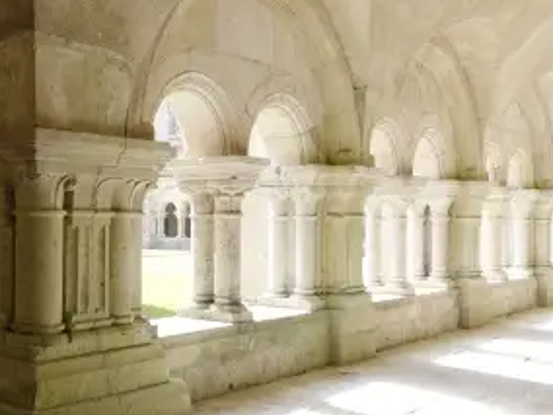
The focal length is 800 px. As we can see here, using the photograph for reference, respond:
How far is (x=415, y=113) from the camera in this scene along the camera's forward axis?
362 inches

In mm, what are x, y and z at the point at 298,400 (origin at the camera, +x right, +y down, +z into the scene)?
(116, 1278, 5519)

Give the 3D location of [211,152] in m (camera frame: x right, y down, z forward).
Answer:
(-0.51, -0.42, 6.15)

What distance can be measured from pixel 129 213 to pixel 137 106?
2.29 ft

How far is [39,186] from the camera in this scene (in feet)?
13.6

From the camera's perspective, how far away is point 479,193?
32.7ft

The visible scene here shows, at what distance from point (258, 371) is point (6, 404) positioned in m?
2.39

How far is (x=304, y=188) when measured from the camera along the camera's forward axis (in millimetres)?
6997

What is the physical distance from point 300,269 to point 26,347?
10.8 ft

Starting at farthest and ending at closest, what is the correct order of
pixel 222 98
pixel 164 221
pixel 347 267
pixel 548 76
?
pixel 164 221 > pixel 548 76 > pixel 347 267 > pixel 222 98

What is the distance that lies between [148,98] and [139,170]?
2.19 ft

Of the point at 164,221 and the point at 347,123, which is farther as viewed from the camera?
the point at 164,221

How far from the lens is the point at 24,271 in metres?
4.15

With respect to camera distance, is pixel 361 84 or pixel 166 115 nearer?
pixel 361 84

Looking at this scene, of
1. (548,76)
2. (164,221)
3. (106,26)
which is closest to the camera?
(106,26)

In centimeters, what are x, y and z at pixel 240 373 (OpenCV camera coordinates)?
(-28, 118, 582)

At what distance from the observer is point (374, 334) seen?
293 inches

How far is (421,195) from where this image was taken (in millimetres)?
9487

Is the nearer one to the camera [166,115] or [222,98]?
[222,98]

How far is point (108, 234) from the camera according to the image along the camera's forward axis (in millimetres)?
4584

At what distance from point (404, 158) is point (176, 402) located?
4.87 m

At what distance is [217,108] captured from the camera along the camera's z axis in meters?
6.08

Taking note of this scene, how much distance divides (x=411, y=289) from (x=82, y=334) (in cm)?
501
